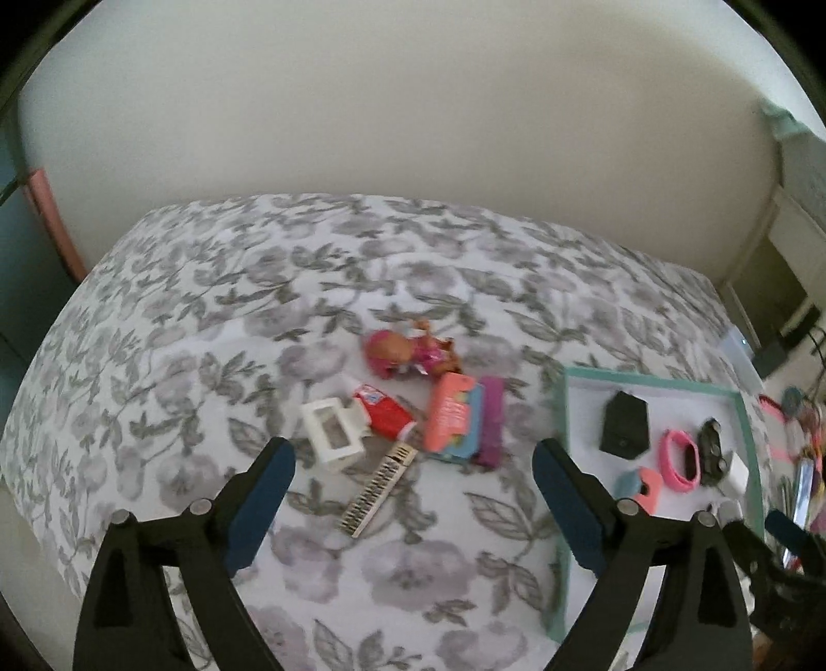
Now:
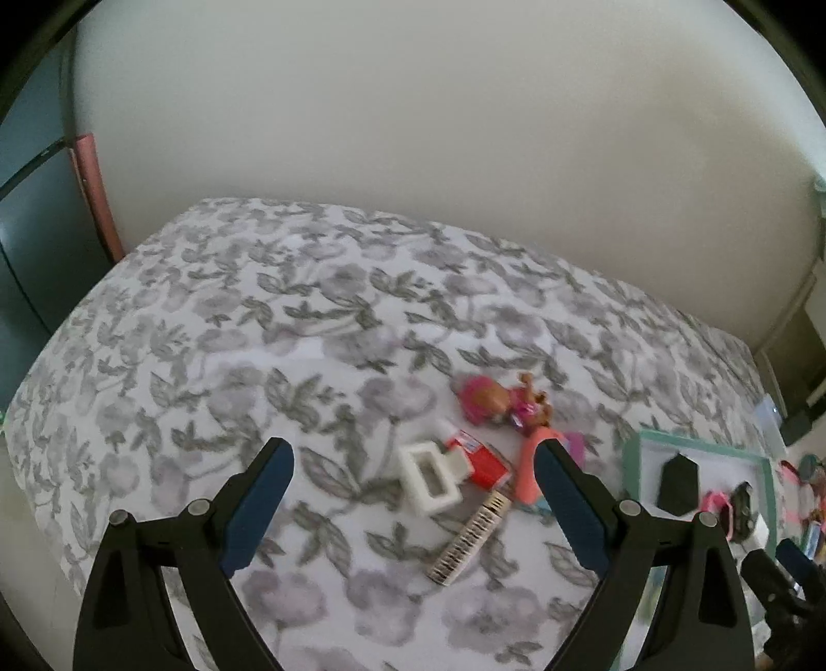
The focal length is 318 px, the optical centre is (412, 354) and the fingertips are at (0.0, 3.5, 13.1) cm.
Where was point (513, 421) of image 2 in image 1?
[417, 370]
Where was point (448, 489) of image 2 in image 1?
[350, 441]
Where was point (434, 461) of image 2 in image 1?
[338, 416]
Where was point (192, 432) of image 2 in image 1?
[144, 421]
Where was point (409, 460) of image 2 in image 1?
[310, 417]
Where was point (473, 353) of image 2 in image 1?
[383, 310]
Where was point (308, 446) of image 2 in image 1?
[234, 416]
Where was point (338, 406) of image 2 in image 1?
[259, 377]
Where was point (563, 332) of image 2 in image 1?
[480, 278]
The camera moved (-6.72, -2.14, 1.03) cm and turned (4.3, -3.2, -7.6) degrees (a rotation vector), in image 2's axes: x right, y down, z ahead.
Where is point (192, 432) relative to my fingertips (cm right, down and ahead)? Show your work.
In image 1: (144, 421)
Lens distortion: too large to triangulate
Depth by eye ≈ 23.7 cm
Right of the camera ≈ -20.4 cm
Down from the camera ≈ 7.2 cm
Offset = (right, down, depth) − fingertips = (-20.4, 7.2, 23.7) − (0.0, 3.5, 13.1) = (-20.4, 3.7, 10.6) cm
Would the fingertips close on that exact spot? no
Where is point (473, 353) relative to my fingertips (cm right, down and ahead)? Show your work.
In image 1: (383, 310)
Lens distortion: small
With the camera's turn undone = (383, 310) rotated by (-4.3, 3.2, 7.6) degrees = (405, 332)
Disparity in x = 405 − 473 = -68 px
Pixels from centre = 405 − 412 = -7 px
Depth = (focal length × move right − pixels from centre × move ahead) ÷ disparity = (318 × (-6.72) − (-7) × 1.03) ÷ (-68) = (-2136.96 − (-7.21)) ÷ (-68) = -2129.75 ÷ (-68) = 31.3 cm
Right of the camera = (x − centre x) × depth ÷ focal length = (473 − 412) × 31.3 ÷ 318 = 6.0 cm
Down from the camera = (y − centre y) × depth ÷ focal length = (353 − 354) × 31.3 ÷ 318 = -0.1 cm
Offset = (right, down, depth) − fingertips = (6.0, -0.1, 31.3) − (0.0, 3.5, 13.1) = (6.0, -3.6, 18.2) cm
Would the fingertips close on that exact spot? no
